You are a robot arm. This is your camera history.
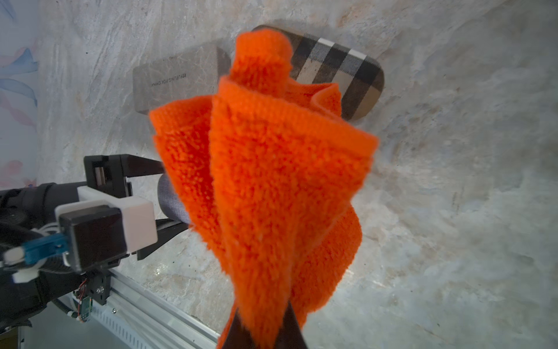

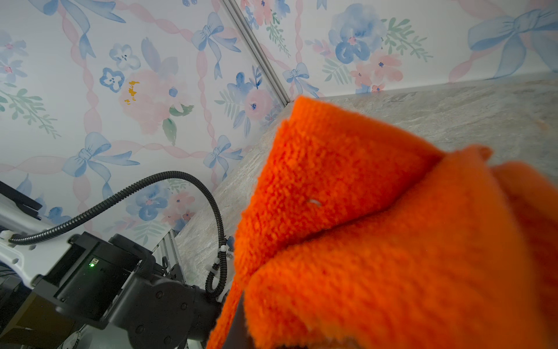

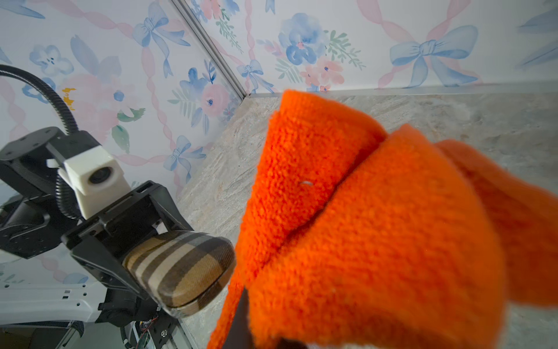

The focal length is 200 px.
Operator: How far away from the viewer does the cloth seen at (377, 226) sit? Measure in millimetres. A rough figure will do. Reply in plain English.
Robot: Somewhere near 57 millimetres.
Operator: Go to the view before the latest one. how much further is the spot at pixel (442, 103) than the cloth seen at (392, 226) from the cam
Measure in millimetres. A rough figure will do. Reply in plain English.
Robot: 359 millimetres, approximately.
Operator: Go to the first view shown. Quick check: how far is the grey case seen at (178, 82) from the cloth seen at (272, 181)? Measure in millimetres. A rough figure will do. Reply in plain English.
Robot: ~276 millimetres
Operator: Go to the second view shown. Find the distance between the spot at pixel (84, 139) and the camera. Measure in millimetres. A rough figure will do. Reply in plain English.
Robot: Depth: 581 millimetres.
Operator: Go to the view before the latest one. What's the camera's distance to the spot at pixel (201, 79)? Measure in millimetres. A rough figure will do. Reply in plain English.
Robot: Maybe 730 millimetres.
